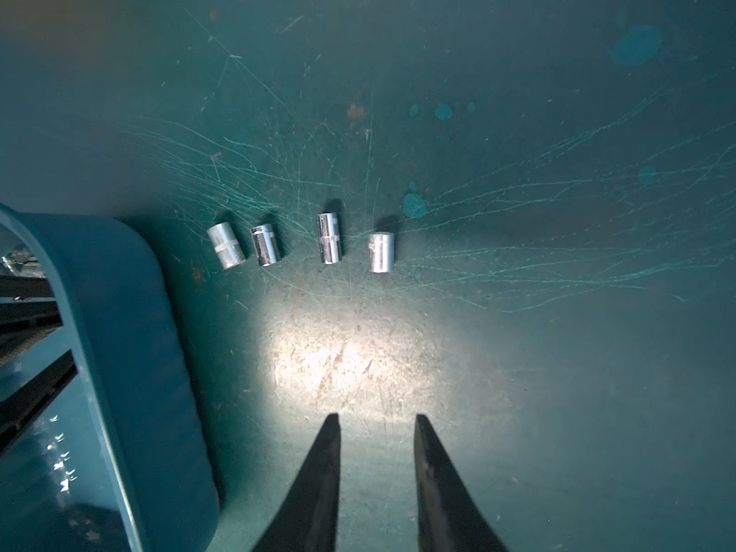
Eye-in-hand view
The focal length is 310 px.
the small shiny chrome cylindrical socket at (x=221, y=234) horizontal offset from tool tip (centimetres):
left 8.3
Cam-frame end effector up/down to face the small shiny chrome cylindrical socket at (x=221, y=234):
up
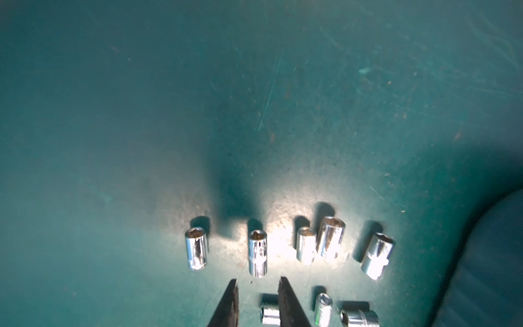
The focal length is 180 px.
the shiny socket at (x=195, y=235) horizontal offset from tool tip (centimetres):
left 3.6
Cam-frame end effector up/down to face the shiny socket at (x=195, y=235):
up
